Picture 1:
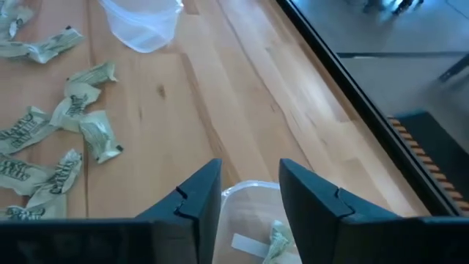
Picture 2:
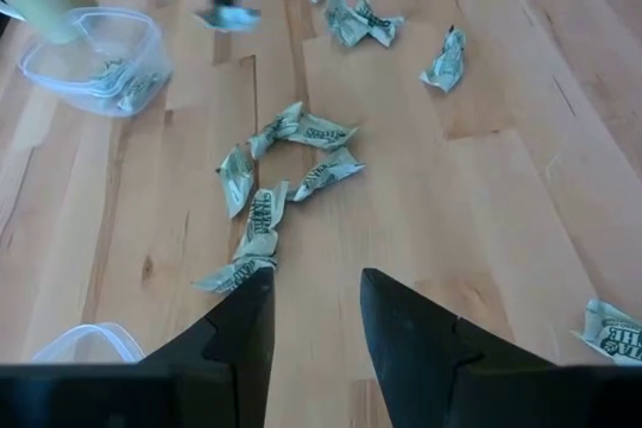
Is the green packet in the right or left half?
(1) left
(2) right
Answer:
2
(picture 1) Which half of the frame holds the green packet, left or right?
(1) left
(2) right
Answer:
1
